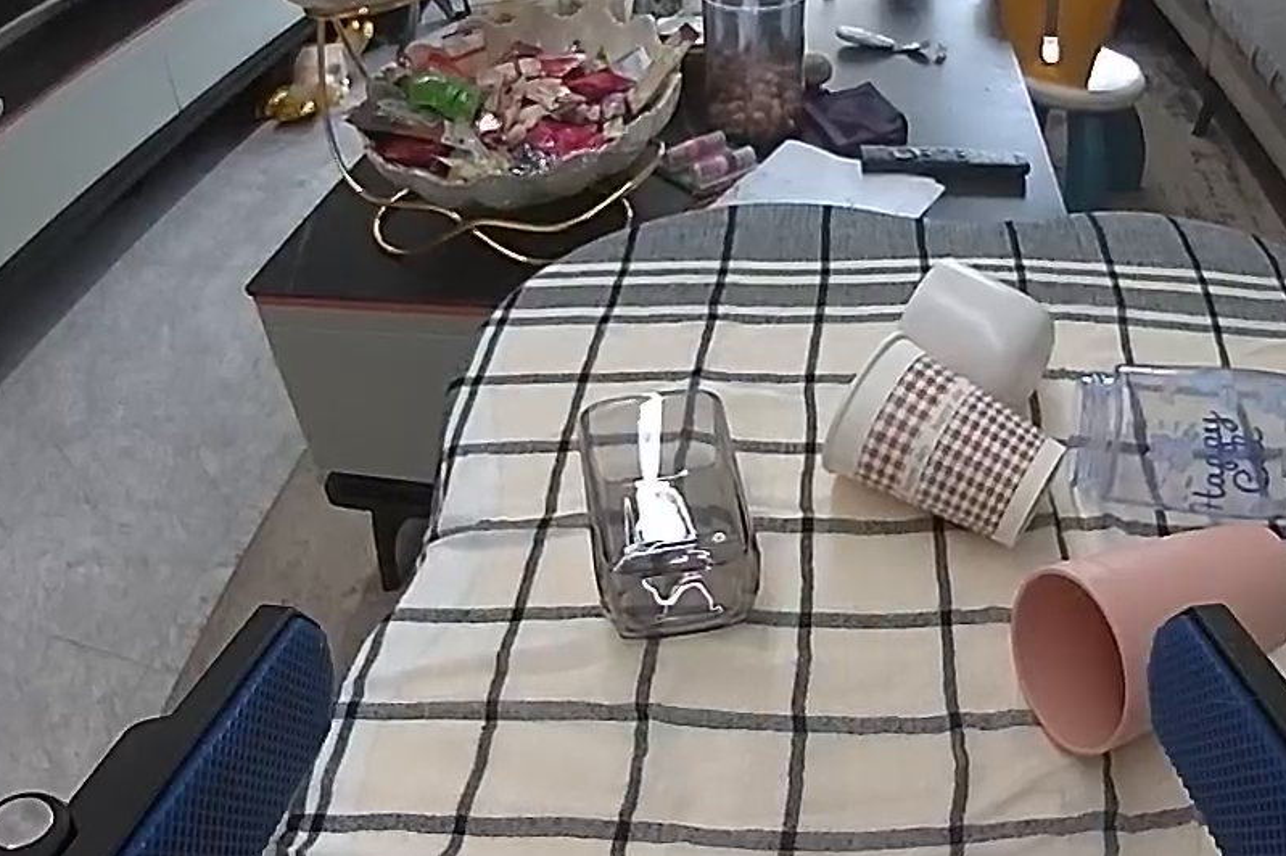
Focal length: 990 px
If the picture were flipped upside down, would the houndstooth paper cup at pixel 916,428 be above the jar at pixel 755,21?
yes
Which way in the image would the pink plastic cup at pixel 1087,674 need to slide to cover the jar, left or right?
left
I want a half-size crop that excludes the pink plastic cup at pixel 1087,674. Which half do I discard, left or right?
right
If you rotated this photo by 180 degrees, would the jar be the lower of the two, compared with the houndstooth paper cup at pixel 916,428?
yes
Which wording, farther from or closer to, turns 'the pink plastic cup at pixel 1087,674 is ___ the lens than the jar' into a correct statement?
closer to
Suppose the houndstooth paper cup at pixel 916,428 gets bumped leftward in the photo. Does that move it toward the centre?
yes
